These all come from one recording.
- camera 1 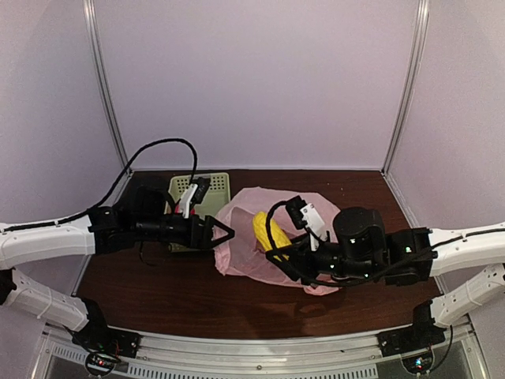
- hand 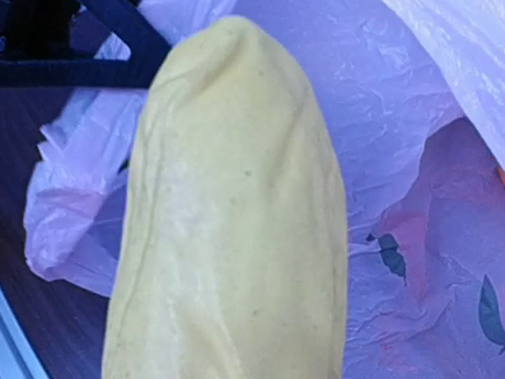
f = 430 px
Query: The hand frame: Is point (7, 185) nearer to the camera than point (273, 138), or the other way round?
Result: point (273, 138)
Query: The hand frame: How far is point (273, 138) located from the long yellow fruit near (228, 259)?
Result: around 20 millimetres
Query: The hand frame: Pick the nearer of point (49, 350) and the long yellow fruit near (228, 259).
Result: the long yellow fruit near (228, 259)
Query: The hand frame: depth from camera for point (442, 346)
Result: around 258 millimetres
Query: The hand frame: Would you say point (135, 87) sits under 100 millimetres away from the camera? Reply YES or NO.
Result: NO
